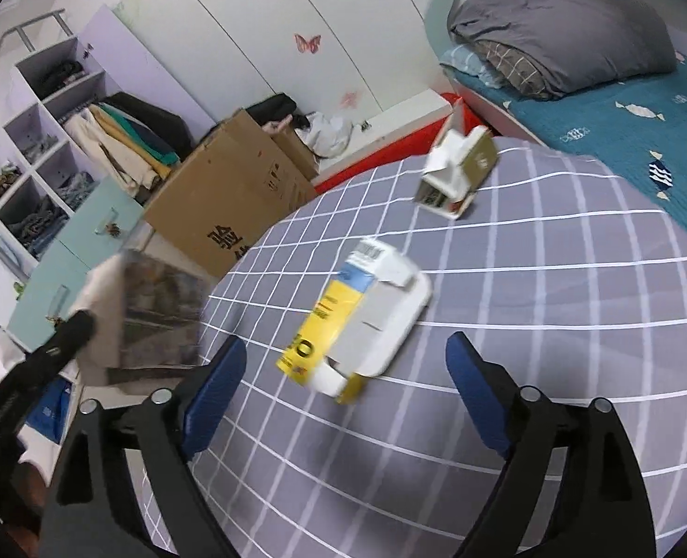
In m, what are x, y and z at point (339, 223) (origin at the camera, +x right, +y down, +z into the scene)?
(-0.004, -0.056, 0.286)

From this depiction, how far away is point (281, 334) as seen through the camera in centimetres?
24.2

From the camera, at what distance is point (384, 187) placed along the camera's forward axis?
276mm

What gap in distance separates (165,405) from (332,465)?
4.78 inches

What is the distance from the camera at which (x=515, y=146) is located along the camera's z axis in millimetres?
196

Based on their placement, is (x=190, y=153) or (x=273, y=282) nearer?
(x=273, y=282)

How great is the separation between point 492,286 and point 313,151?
1208 mm

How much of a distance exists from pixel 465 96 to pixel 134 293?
1.375 m

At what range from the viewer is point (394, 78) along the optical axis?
111.5 centimetres

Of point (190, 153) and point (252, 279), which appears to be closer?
point (252, 279)

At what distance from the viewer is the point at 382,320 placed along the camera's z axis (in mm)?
160

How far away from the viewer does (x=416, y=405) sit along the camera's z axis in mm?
145

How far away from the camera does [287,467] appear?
162 millimetres

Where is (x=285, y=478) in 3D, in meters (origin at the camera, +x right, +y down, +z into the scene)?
(-0.039, 0.136, 0.157)

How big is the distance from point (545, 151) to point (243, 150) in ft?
2.779

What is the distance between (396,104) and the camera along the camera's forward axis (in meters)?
1.213

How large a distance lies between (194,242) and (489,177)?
100.0 cm

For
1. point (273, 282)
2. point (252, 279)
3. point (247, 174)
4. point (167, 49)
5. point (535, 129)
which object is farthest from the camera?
point (167, 49)

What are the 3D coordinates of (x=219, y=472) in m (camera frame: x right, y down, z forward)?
(-0.104, 0.166, 0.187)

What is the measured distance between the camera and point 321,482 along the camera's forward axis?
0.144m

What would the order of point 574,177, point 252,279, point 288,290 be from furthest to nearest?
point 252,279, point 288,290, point 574,177

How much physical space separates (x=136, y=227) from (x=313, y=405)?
44.51 inches

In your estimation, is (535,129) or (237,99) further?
(237,99)
